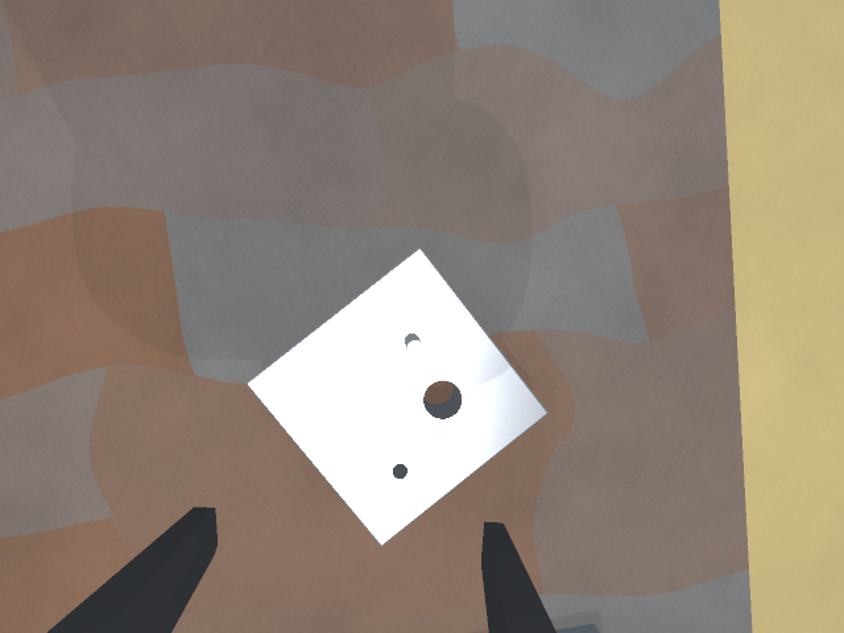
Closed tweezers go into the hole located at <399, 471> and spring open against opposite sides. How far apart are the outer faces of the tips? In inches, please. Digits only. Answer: 0.2
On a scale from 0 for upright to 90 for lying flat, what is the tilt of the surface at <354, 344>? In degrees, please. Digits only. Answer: 90
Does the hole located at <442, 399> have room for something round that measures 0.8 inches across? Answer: no
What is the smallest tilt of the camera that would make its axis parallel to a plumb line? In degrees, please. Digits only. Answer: 4
